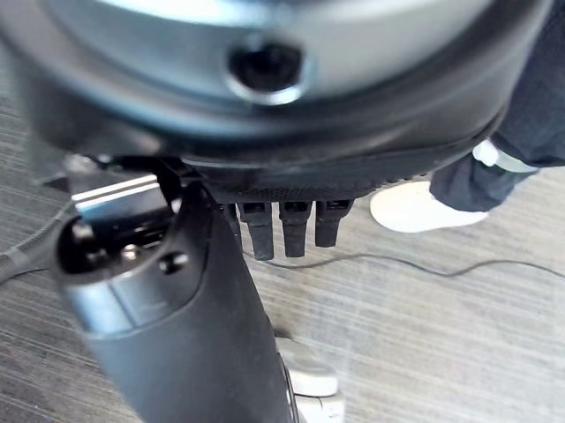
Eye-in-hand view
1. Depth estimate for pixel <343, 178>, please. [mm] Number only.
73
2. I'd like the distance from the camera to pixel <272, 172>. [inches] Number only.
2.6
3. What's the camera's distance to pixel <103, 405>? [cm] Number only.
45.4
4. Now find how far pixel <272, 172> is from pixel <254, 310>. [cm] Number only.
4.1
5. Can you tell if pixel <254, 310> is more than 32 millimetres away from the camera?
Yes.
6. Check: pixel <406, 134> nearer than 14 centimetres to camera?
Yes.
